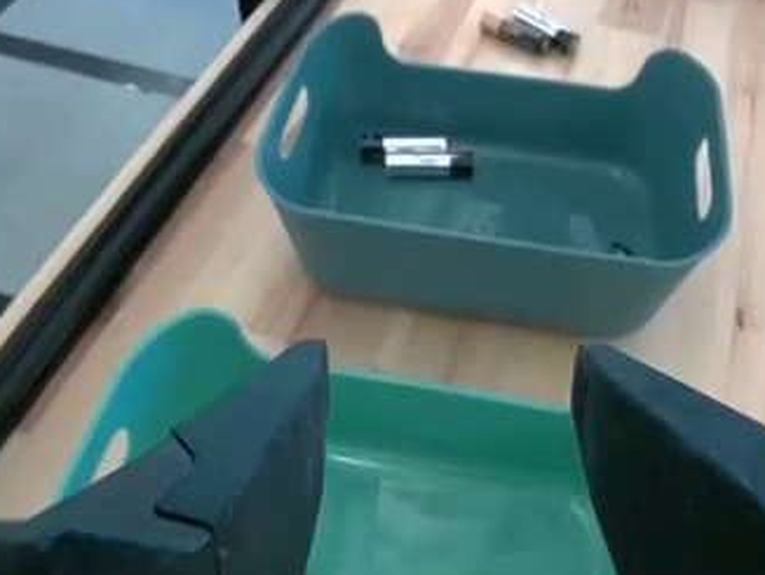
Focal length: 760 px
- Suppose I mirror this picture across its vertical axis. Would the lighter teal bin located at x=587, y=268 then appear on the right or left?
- left
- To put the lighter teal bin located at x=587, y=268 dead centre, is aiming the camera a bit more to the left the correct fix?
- no
